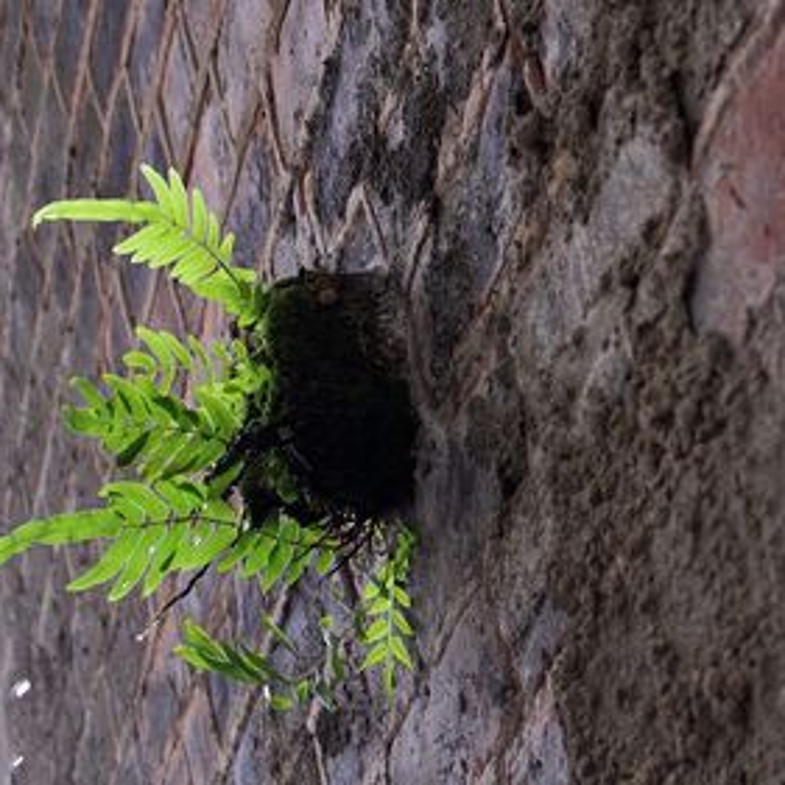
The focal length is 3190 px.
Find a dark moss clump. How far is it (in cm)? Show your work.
Location: (331, 403)
Edge pixels: (325, 515), (339, 275)
Span in pixels = sqrt((339 - 325)**2 + (515 - 275)**2) = 240 px
Real span ~ 12.2 cm
Depth = focal length * real span / span in pixels = 3190 * 12.2 / 240 = 162.2 cm
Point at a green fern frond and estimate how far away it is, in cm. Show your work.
Location: (174, 241)
Edge pixels: (51, 202), (261, 291)
Span in pixels = sqrt((261 - 51)**2 + (291 - 202)**2) = 228 px
Real span ~ 11.8 cm
Depth = focal length * real span / span in pixels = 3190 * 11.8 / 228 = 165.1 cm
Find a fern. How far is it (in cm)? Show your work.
Location: (199, 470)
Edge pixels: (93, 202), (289, 705)
Span in pixels = sqrt((289 - 93)**2 + (705 - 202)**2) = 540 px
Real span ~ 27.6 cm
Depth = focal length * real span / span in pixels = 3190 * 27.6 / 540 = 163.0 cm
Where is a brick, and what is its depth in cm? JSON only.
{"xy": [764, 171], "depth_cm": 124.7}
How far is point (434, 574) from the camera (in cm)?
157.2
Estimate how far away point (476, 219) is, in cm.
149.7
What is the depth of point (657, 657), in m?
1.32
